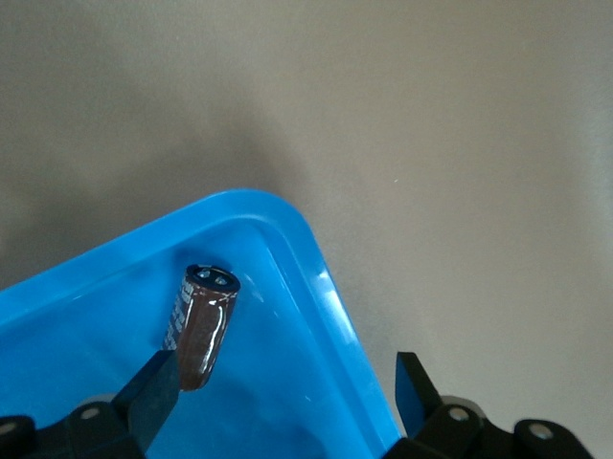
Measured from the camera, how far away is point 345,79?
19.3cm

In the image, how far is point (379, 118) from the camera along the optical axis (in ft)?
0.668

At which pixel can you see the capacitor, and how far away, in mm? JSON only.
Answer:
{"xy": [201, 326], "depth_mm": 181}

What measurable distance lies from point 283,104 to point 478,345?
0.715ft

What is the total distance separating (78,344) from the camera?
20.0 cm

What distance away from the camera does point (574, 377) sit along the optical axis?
0.306 meters

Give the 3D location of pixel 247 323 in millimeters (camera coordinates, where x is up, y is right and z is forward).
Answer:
(-54, -37, 221)

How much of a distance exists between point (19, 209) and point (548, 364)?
37.0 cm

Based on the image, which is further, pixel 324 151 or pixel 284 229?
pixel 324 151

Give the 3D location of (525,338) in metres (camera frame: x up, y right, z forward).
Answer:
(-0.080, 0.164, 0.280)

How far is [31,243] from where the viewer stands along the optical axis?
182 millimetres

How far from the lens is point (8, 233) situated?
0.587 feet

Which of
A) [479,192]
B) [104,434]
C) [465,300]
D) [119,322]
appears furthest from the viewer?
[465,300]

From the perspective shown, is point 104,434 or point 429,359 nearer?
point 104,434

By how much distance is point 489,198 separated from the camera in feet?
0.771

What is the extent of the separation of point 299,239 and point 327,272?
2.3 centimetres

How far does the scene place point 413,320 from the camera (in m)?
0.250

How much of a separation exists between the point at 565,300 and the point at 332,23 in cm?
25.7
